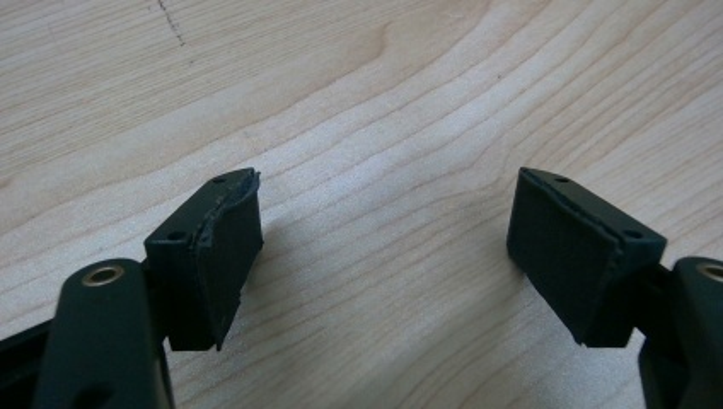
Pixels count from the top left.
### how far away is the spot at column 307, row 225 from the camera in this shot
about 4.2 inches

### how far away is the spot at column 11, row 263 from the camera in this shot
about 4.0 inches

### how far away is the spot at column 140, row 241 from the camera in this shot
about 4.1 inches

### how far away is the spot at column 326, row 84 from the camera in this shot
about 5.1 inches

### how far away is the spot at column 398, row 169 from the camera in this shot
about 4.5 inches

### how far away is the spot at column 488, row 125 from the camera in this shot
about 4.8 inches

